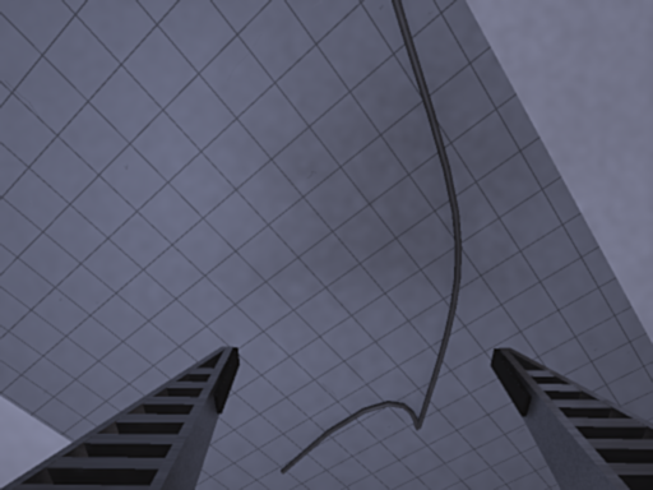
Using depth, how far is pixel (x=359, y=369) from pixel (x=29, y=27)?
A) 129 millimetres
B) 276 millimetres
B
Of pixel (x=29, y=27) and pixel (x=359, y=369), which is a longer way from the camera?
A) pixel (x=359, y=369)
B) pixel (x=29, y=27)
A
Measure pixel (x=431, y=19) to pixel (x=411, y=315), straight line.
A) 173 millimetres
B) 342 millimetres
A
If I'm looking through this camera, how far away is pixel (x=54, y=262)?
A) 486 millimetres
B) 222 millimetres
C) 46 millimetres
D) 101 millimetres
B
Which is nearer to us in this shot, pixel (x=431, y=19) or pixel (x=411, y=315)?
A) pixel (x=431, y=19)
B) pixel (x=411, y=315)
A
